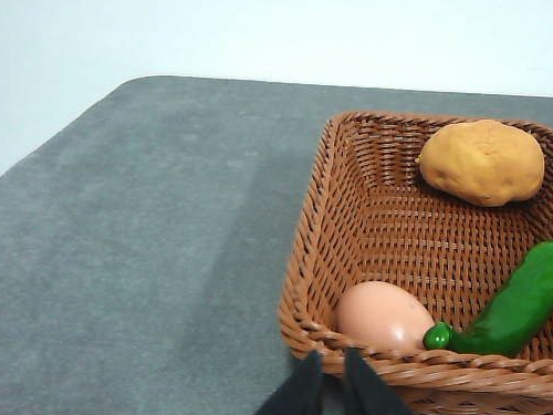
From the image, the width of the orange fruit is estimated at 0.065 m.
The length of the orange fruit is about 0.093 m.
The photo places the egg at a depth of 0.240 m.
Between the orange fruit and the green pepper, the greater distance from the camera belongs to the orange fruit.
